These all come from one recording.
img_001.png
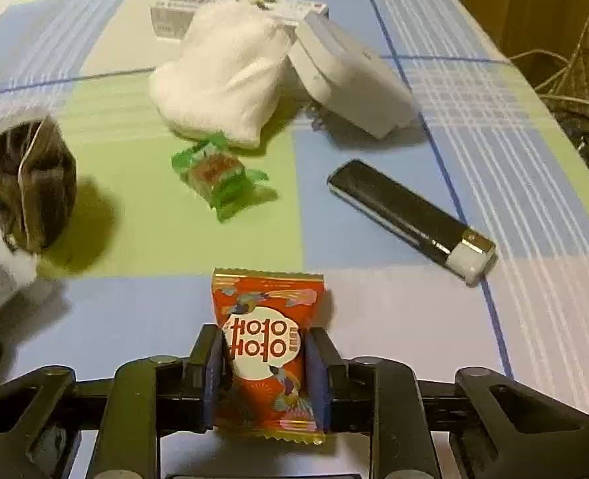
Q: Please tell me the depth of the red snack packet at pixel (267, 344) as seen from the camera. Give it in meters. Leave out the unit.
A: 0.138
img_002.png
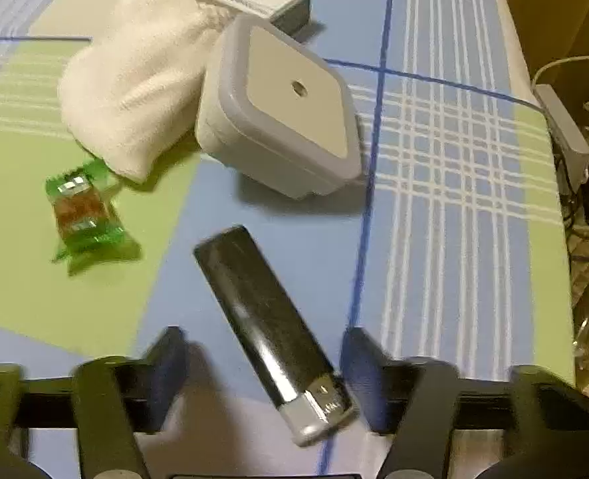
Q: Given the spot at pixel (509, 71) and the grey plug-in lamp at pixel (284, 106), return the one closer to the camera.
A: grey plug-in lamp at pixel (284, 106)
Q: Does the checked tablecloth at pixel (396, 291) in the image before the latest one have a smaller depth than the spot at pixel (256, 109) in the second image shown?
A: no
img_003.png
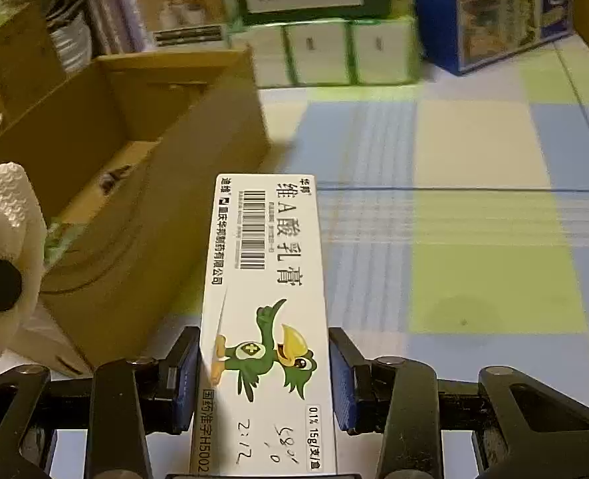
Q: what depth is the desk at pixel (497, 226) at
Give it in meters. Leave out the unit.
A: 0.442
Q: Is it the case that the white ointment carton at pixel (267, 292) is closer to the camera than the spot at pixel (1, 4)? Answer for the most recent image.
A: yes
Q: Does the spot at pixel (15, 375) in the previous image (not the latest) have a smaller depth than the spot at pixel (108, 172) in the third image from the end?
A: yes
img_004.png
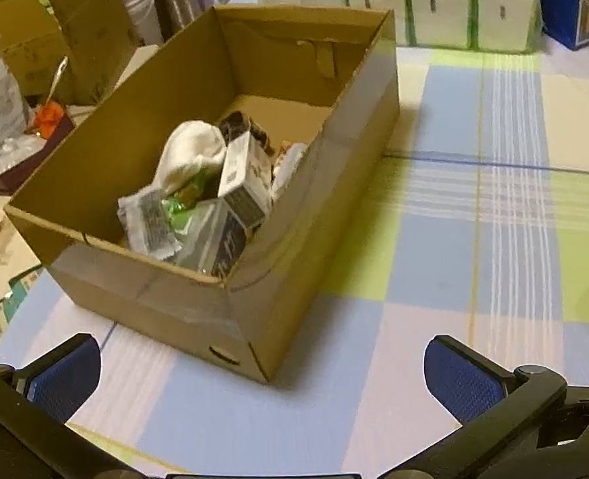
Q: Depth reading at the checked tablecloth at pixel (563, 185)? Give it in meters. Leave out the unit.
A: 0.439
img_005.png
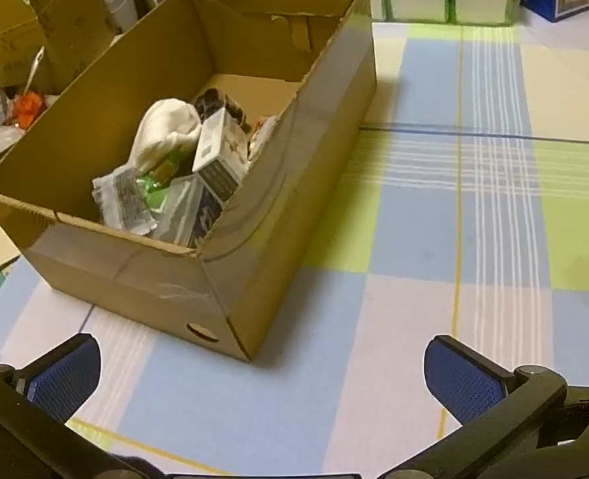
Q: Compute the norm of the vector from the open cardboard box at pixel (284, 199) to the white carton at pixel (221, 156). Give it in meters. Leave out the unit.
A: 0.069
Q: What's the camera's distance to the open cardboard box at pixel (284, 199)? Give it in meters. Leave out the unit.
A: 0.342
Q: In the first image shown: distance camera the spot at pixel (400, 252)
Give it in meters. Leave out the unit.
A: 0.214
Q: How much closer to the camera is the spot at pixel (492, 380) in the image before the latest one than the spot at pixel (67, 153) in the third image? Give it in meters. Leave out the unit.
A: 0.441
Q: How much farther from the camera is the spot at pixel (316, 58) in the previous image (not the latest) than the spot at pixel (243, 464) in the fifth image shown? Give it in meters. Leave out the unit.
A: 0.211
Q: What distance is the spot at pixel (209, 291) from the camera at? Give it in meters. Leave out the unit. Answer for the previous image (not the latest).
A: 0.273
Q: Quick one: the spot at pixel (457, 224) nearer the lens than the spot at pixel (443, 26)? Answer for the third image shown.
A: yes
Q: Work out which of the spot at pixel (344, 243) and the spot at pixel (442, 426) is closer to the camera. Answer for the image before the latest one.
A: spot at pixel (442, 426)
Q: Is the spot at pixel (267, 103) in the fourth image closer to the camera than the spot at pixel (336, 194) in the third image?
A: no
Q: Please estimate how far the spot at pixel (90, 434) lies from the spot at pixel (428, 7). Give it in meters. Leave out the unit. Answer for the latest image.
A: 0.610
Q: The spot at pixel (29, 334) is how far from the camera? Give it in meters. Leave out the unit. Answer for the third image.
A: 0.338
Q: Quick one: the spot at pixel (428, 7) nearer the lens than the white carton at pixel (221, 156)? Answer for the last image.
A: no
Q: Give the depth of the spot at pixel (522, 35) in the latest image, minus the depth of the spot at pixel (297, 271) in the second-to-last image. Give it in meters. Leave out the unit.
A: 0.206
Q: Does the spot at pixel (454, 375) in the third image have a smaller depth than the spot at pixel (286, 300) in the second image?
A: no
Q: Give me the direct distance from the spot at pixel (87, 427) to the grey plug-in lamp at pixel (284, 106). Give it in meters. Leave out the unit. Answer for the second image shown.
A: 0.135
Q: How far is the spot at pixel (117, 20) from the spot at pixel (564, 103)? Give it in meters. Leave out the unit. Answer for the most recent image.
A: 1.519
